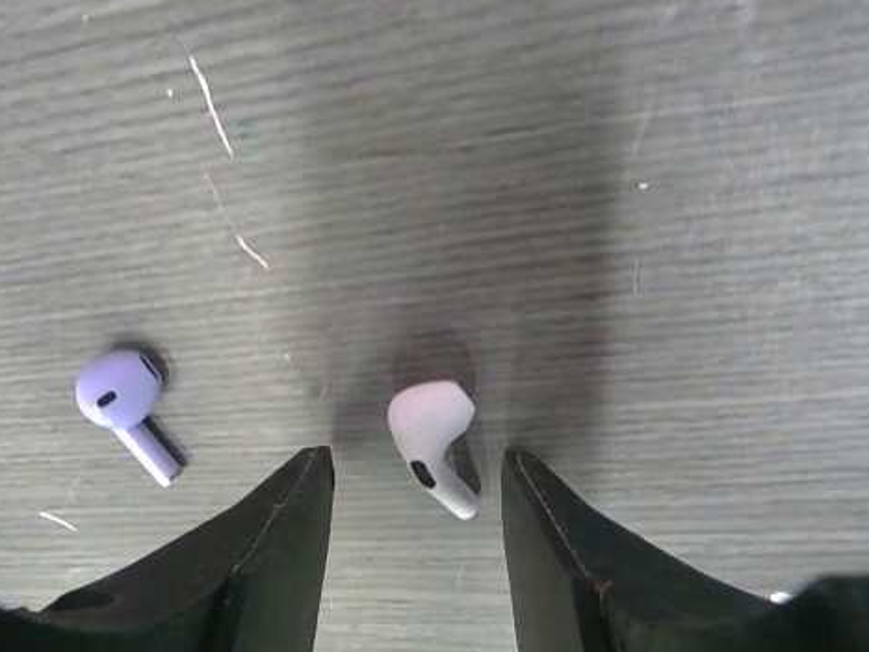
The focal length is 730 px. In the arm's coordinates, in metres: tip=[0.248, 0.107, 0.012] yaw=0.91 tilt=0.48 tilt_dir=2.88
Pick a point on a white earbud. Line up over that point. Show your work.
White earbud: at (429, 413)
Spot straight below the gripper: (415, 467)
Gap right in the picture ≈ 0.004 m
Gap up in the picture ≈ 0.016 m
Picture right, in the arm's axes = (cos(yaw), sin(yaw)) = (cos(0.91), sin(0.91)) = (0.614, 0.790)
Picture up, in the arm's axes = (-sin(yaw), cos(yaw)) = (-0.790, 0.614)
Move = gap right · picture right + gap up · picture up = 0.004 · (0.614, 0.790) + 0.016 · (-0.790, 0.614) = (-0.010, 0.013) m
New position = tip + move = (0.248, 0.107) + (-0.010, 0.013) = (0.238, 0.120) m
Length of the move = √((-0.010)² + 0.013²) = 0.016 m
Lined up before moving (within 0.02 m)? 0.016 < 0.02, so yes
